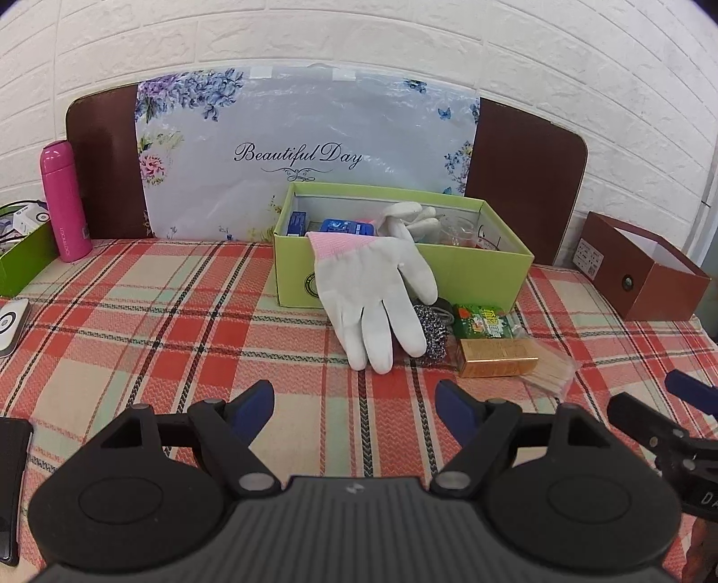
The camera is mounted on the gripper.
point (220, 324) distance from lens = 13 inches
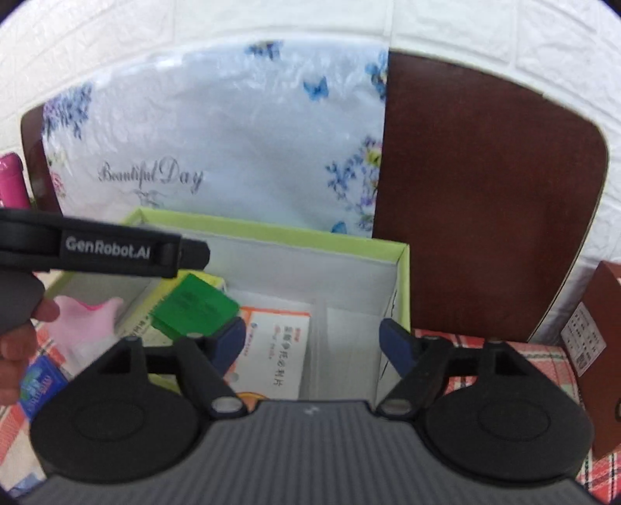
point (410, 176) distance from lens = 8 inches
